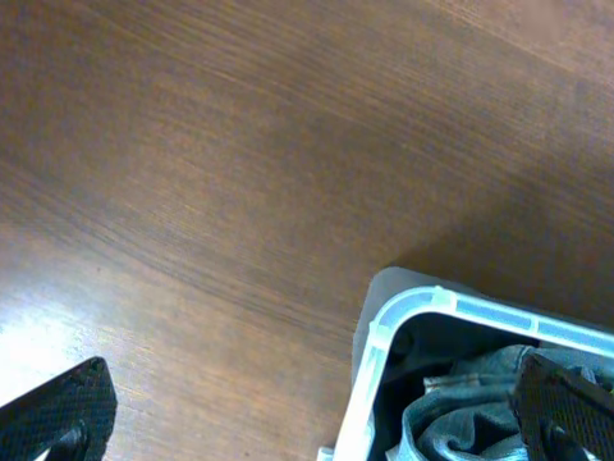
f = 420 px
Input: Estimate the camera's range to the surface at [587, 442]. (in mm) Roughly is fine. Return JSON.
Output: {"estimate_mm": 70}
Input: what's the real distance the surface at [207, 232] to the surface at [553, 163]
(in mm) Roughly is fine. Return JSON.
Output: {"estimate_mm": 277}
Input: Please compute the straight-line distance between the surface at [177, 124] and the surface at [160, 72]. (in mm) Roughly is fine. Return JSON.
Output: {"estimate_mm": 41}
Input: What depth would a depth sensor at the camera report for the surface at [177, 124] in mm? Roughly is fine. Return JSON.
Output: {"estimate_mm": 322}
